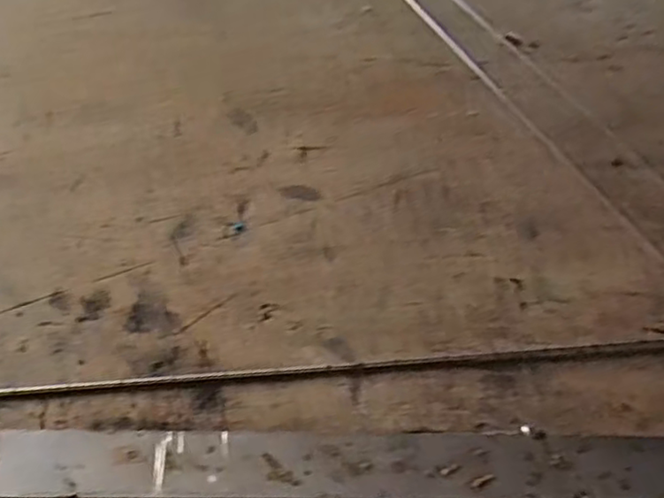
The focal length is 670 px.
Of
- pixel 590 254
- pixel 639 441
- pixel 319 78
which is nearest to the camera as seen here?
pixel 639 441

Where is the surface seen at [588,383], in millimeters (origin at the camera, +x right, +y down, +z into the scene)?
(189, 103, 525)

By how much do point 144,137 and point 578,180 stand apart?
0.399 meters

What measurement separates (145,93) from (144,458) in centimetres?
36.7

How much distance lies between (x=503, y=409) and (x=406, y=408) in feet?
0.237

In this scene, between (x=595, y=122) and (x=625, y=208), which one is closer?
(x=625, y=208)

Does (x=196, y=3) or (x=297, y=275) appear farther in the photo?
(x=196, y=3)

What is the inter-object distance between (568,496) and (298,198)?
313 mm

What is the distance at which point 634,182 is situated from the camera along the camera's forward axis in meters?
0.658

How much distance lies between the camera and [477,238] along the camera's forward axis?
0.594m

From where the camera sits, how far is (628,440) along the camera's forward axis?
49.8 centimetres

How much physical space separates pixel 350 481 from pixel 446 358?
0.122m

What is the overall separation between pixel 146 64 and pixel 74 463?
408mm

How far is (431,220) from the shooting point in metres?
0.599

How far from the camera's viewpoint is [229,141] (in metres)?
0.628

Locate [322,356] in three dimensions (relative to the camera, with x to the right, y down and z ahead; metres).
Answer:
(-0.009, 0.082, 0.503)

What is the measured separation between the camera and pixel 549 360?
0.527 meters

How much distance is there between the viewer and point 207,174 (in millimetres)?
601

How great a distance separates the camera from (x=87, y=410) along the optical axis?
1.492 ft

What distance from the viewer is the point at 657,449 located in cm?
49.7

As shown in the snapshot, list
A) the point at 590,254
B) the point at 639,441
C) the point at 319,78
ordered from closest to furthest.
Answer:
the point at 639,441 → the point at 590,254 → the point at 319,78

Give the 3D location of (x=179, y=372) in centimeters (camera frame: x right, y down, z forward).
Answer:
(-11.4, 9.3, 48.2)
